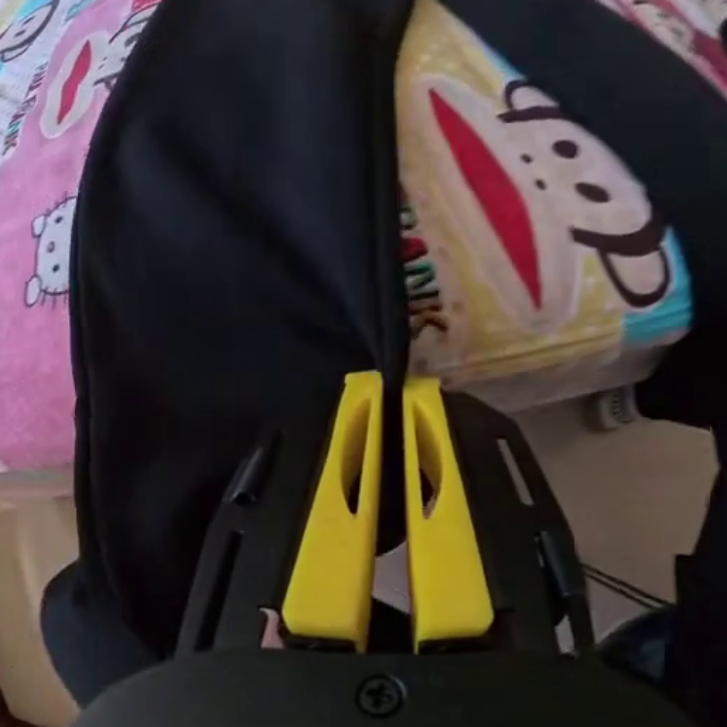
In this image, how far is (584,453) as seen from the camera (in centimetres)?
81.3

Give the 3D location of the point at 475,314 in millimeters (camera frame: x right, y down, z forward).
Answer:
(65, -29, 225)

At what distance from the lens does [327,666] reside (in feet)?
0.154

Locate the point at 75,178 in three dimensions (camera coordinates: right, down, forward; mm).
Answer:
(-223, -143, 245)

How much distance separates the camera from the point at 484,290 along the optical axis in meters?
0.225

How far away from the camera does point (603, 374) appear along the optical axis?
0.931ft

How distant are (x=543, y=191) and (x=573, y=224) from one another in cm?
2.9

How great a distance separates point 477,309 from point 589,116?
0.193 metres

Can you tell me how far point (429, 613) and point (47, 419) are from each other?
274mm

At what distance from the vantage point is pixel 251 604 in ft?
0.203

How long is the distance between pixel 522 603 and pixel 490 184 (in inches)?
9.58

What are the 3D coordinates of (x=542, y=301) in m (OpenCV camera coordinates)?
(0.110, -0.039, 0.229)

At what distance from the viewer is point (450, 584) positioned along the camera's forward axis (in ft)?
0.212

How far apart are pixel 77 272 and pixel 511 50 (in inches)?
14.47

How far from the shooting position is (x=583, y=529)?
770mm

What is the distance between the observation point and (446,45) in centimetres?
28.2

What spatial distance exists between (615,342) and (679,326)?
6.4cm

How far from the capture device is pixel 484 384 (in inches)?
9.54
